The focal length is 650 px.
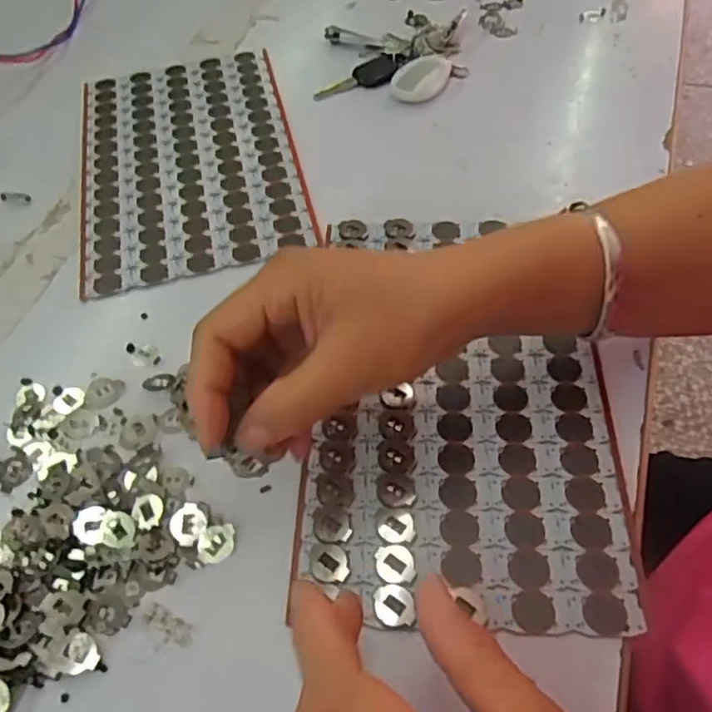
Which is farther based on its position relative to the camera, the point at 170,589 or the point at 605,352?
the point at 605,352

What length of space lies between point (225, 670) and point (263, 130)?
0.377 meters

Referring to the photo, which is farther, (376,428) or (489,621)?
(376,428)

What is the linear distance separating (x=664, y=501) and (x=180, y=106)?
500 mm

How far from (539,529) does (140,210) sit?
0.334 m

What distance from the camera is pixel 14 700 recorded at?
27.1cm

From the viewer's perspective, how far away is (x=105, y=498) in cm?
32.1

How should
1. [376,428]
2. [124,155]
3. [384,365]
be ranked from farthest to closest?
[124,155] → [376,428] → [384,365]

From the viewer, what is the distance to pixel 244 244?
16.73 inches

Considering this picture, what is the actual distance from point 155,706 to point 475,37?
1.761 feet

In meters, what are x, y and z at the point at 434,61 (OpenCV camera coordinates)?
(0.061, -0.227, 0.499)

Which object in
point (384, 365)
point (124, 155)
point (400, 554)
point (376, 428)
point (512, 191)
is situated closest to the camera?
point (384, 365)

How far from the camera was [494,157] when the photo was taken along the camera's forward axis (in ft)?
1.473

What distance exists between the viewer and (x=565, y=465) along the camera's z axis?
319 millimetres

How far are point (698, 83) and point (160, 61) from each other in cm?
163.3

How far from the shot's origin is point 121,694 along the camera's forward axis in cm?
27.4

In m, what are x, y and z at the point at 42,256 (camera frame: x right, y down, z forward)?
(-0.212, -0.067, 0.436)

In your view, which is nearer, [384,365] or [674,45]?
[384,365]

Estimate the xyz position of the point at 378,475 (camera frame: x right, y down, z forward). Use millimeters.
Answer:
(11, 59, 322)

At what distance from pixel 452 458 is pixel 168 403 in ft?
0.517

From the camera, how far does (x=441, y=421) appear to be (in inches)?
13.31

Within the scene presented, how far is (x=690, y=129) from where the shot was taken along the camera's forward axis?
5.431 feet

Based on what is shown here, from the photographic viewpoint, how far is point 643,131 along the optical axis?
1.517 ft
